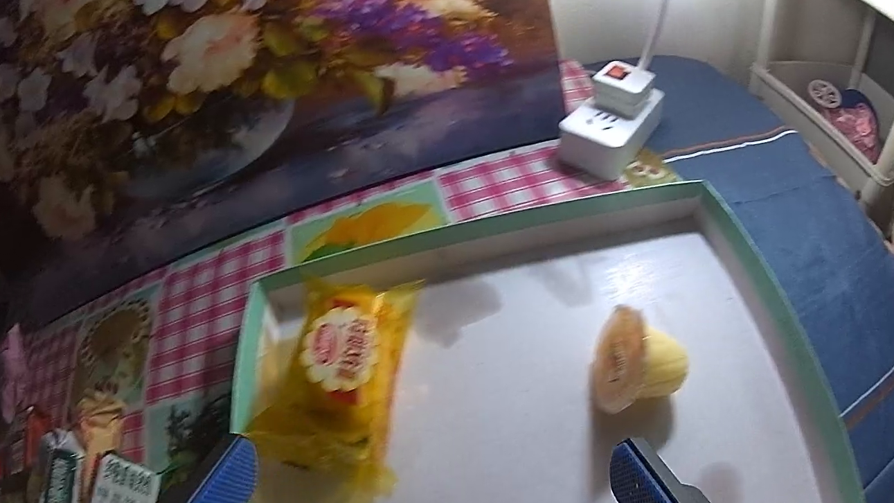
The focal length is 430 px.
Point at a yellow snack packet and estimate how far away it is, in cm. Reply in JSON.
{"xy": [345, 357], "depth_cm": 18.7}
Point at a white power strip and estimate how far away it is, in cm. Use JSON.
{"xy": [612, 129], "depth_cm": 25.8}
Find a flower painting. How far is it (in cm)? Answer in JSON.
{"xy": [228, 17], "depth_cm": 21.5}
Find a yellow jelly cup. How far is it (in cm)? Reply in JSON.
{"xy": [640, 368], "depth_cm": 15.8}
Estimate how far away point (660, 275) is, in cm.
22.3
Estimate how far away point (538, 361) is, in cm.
21.2
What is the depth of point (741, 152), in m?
0.266
